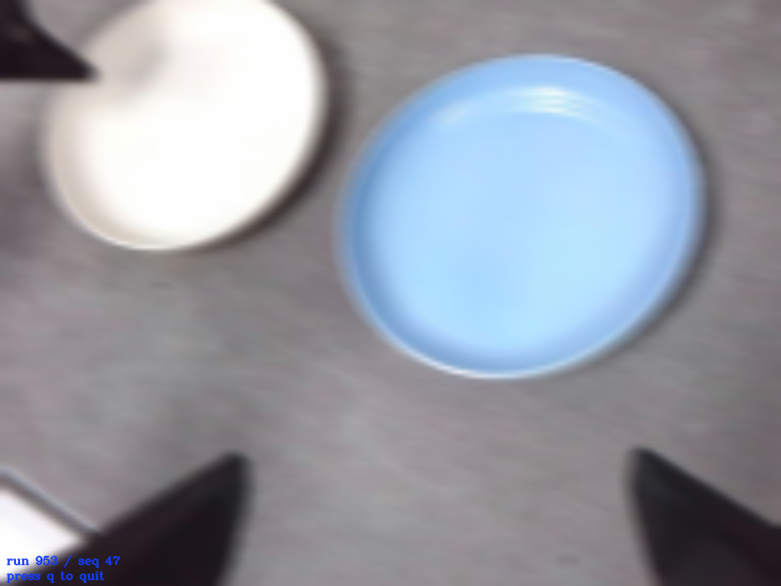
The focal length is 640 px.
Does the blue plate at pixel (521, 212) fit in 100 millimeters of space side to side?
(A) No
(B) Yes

A

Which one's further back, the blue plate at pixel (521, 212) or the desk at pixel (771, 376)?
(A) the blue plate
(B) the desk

A

